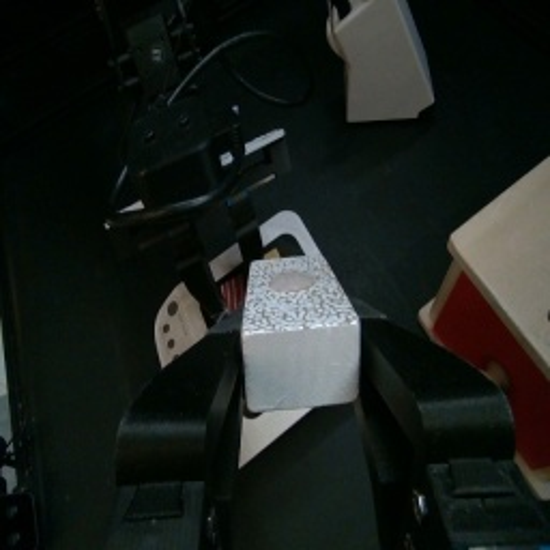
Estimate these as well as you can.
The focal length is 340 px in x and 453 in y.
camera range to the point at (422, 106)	398 mm
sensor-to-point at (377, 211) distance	377 mm
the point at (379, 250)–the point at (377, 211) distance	38 mm
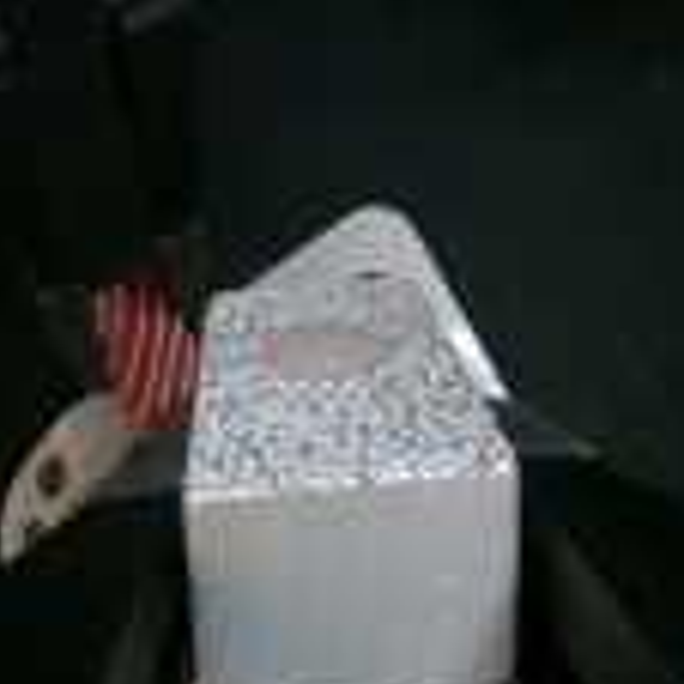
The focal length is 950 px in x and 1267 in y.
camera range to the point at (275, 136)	412 mm
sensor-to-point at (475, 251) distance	380 mm
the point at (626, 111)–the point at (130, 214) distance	211 mm
